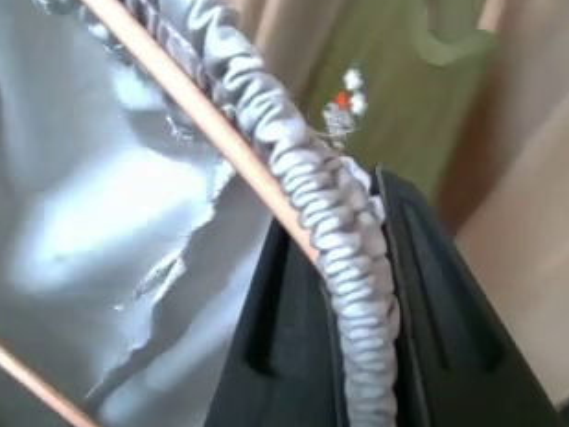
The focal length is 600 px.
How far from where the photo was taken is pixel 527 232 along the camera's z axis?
0.630 m

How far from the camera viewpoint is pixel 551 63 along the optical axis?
20.61 inches

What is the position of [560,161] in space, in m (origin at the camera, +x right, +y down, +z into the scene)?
(0.266, -0.050, 0.566)

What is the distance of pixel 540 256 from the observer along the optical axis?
63.4 centimetres

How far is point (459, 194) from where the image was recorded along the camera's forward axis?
26.43 inches

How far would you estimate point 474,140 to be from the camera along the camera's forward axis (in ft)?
2.024

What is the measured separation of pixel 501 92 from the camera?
56.7 cm

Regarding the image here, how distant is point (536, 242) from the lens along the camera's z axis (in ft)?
2.059

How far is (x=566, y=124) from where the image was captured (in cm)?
54.4

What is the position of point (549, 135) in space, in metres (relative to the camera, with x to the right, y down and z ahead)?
(0.252, -0.074, 0.559)

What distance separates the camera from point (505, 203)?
0.629 meters
